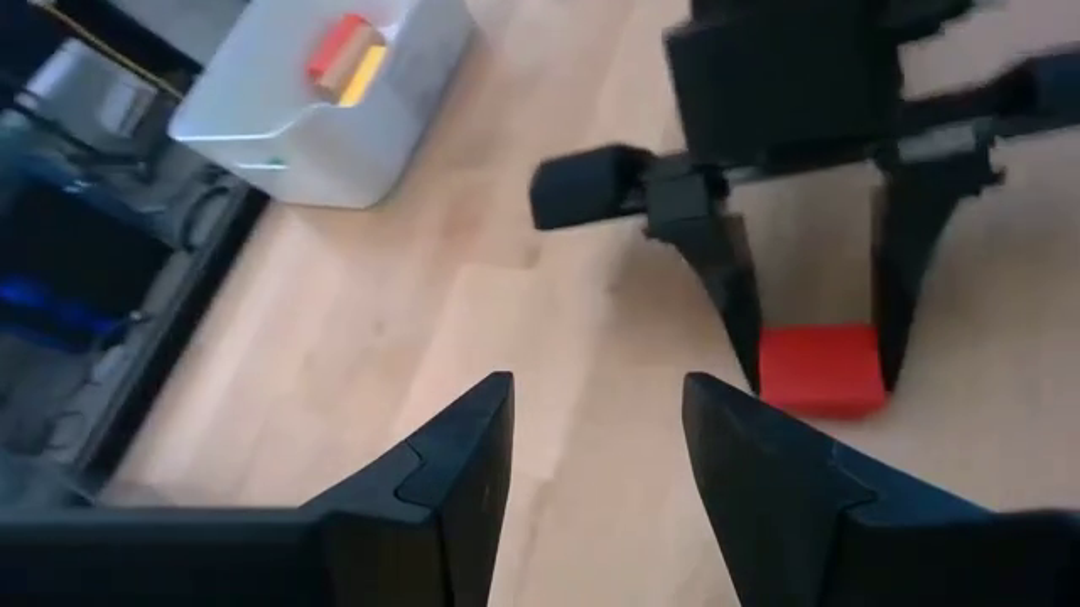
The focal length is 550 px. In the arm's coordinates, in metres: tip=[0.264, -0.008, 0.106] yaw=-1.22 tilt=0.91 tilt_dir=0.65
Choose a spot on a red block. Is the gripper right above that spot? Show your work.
Red block: pixel (820, 366)
Going straight down, the gripper lands at: (685, 503)
Offset right in the picture ≈ 0.056 m
Offset up in the picture ≈ 0.038 m
Picture right, in the arm's axes = (cos(yaw), sin(yaw)) = (cos(-1.22), sin(-1.22)) = (0.344, -0.939)
Picture up, in the arm's axes = (-sin(yaw), cos(yaw)) = (0.939, 0.344)
Move = offset right × picture right + offset up × picture up = 0.056 × (0.344, -0.939) + 0.038 × (0.939, 0.344) = (0.055, -0.040) m
Target = tip + move = (0.264, -0.008) + (0.055, -0.040) = (0.319, -0.048) m
Length of the move = √(0.055² + (-0.040)²) = 0.068 m
Lined up (within 0.02 m)? 0.068 ≥ 0.02, so no
